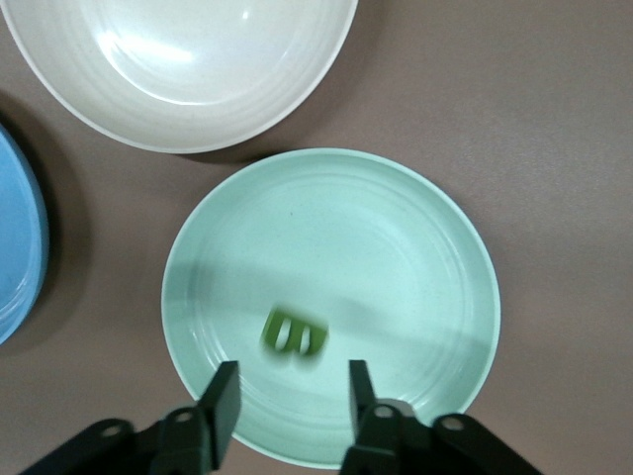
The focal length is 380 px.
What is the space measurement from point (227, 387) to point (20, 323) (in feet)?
0.610

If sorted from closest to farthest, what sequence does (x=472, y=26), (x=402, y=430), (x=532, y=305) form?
(x=402, y=430) < (x=472, y=26) < (x=532, y=305)

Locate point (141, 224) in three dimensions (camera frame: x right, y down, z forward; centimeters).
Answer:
(-11.7, -1.0, 25.1)

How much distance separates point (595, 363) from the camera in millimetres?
243

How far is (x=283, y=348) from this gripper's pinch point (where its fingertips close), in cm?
8.9

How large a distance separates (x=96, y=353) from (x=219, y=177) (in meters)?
0.159

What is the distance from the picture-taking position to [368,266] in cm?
23.7

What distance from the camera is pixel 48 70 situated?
0.689 ft

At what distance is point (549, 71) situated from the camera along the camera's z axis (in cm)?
21.4

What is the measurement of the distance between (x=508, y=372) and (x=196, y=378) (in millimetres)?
203

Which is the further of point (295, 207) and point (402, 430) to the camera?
point (295, 207)

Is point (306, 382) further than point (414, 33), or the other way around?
point (306, 382)

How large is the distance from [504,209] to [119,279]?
0.836 feet

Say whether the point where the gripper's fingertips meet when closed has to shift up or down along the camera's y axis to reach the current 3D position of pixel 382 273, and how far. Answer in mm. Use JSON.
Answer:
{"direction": "up", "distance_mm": 38}

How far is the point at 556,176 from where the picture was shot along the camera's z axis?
0.224 m

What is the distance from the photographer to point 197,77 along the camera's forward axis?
0.225 metres

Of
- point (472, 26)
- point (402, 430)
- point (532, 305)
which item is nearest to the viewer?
point (402, 430)

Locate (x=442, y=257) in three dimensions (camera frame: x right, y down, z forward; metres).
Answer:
(0.073, 0.011, 0.226)

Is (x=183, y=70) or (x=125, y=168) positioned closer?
(x=183, y=70)

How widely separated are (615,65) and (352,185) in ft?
0.524

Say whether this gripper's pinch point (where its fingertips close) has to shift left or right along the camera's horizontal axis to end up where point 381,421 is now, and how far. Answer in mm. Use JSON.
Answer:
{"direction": "right", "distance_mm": 29}

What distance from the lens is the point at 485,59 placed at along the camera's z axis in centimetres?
21.6

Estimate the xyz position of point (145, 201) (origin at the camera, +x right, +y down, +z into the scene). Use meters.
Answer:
(-0.113, -0.025, 0.248)

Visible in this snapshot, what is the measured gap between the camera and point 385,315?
0.791 ft

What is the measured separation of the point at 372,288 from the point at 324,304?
0.032 meters

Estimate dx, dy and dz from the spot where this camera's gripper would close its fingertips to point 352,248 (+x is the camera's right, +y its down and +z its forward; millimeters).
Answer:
(32, -54, 72)

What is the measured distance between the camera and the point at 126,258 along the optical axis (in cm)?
25.7
